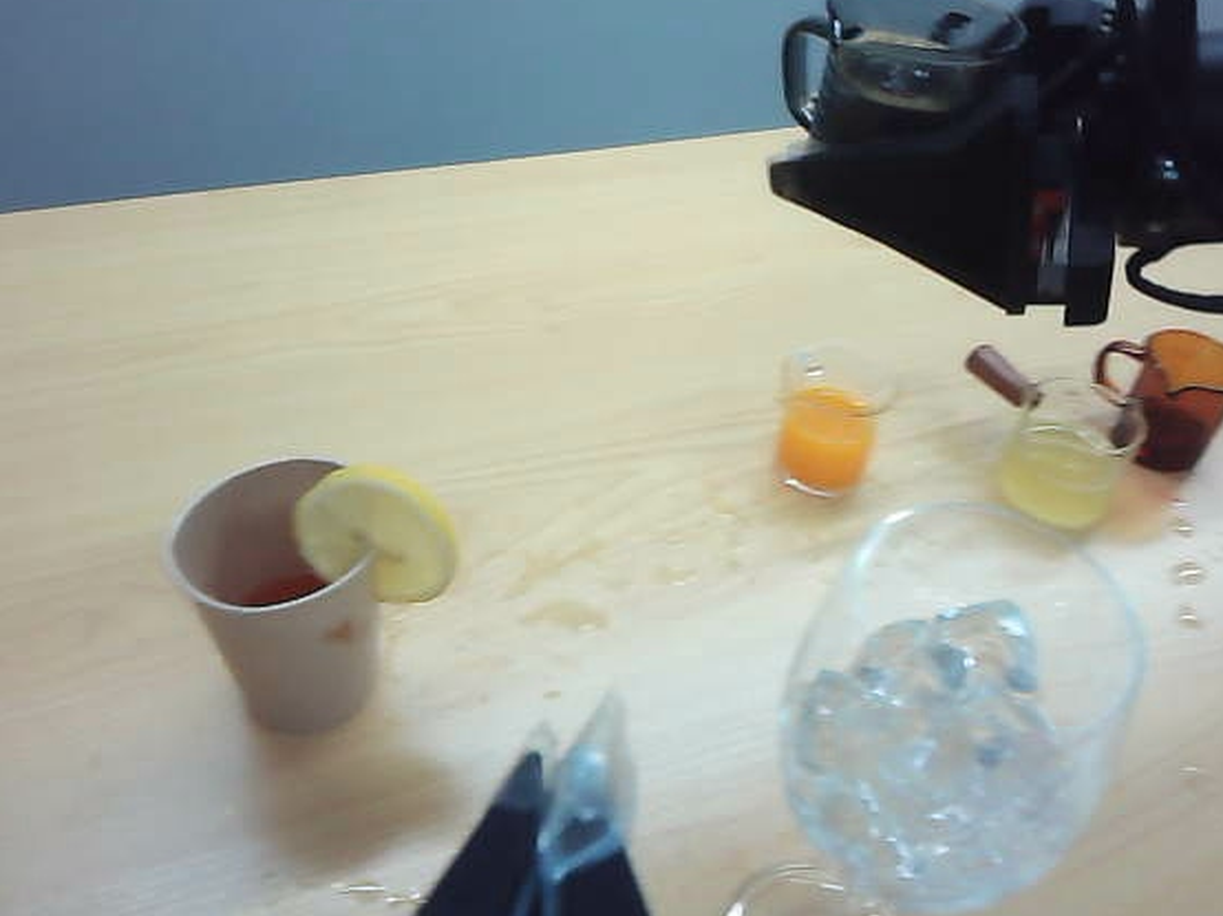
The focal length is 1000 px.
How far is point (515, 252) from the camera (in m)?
0.696
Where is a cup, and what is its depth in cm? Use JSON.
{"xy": [294, 634], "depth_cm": 35.3}
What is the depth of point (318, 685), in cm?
38.3
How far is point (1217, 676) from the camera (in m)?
0.464
